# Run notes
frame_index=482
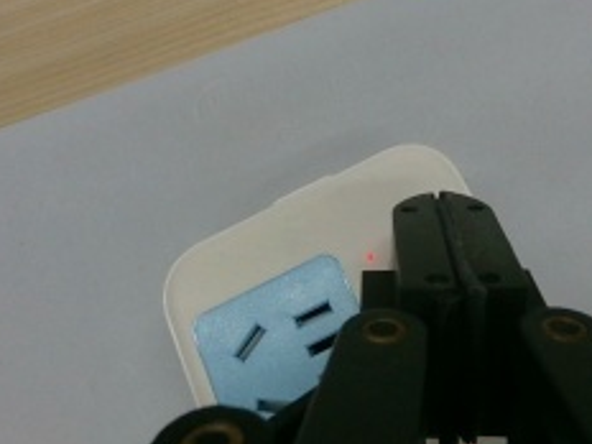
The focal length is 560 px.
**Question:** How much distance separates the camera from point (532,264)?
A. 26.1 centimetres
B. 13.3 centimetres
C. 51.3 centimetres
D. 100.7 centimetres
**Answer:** B. 13.3 centimetres

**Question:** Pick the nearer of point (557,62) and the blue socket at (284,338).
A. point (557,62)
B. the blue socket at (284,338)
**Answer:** B. the blue socket at (284,338)

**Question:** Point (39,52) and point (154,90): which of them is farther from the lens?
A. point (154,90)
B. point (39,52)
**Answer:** B. point (39,52)

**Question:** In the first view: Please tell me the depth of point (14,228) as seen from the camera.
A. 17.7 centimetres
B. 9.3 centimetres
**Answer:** A. 17.7 centimetres

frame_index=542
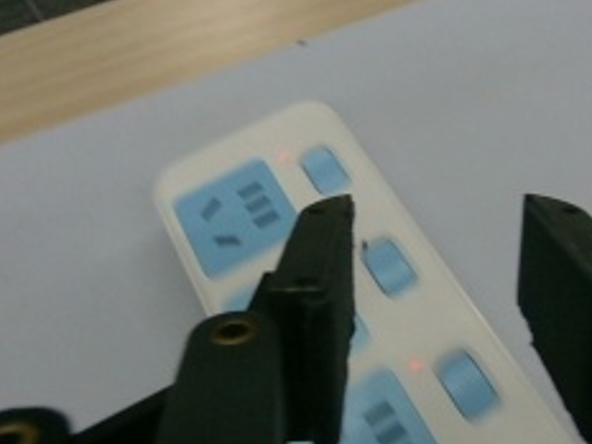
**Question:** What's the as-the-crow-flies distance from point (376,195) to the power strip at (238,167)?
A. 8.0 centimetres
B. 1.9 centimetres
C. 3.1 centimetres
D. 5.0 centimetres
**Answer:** D. 5.0 centimetres

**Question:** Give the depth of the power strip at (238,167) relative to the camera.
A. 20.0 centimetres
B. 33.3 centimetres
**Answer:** A. 20.0 centimetres

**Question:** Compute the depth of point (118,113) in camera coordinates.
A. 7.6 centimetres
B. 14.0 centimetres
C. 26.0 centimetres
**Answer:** C. 26.0 centimetres

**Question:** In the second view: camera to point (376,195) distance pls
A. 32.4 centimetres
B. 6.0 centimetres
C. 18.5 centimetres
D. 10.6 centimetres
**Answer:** C. 18.5 centimetres

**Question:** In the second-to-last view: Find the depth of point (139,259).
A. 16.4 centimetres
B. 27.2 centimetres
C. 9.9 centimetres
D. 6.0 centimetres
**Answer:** A. 16.4 centimetres

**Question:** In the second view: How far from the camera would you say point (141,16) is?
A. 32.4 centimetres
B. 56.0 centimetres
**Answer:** A. 32.4 centimetres

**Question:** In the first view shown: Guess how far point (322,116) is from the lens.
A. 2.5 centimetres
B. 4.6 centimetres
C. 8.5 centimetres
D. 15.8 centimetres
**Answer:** D. 15.8 centimetres

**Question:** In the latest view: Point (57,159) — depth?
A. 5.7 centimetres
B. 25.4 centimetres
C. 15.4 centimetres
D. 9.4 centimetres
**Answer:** B. 25.4 centimetres

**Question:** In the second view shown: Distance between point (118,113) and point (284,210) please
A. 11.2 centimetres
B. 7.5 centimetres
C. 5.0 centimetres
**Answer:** A. 11.2 centimetres

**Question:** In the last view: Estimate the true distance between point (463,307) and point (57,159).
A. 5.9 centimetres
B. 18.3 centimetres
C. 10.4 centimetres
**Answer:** B. 18.3 centimetres

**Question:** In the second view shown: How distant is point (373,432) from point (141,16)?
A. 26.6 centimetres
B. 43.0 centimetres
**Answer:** A. 26.6 centimetres

